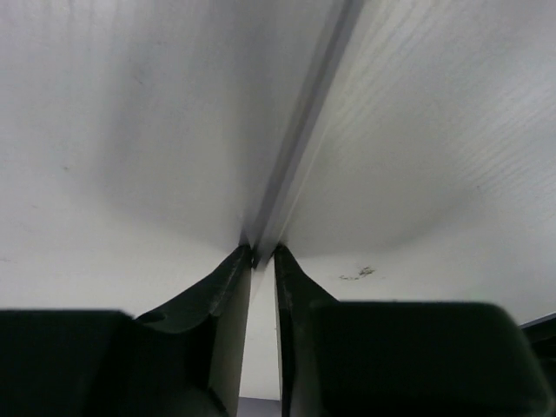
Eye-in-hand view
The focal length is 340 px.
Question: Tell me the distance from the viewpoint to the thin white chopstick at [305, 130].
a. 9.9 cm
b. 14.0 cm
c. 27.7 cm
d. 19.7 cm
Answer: a.

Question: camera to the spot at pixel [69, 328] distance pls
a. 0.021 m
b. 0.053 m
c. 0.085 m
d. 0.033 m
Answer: d.

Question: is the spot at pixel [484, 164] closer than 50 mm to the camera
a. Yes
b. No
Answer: b.

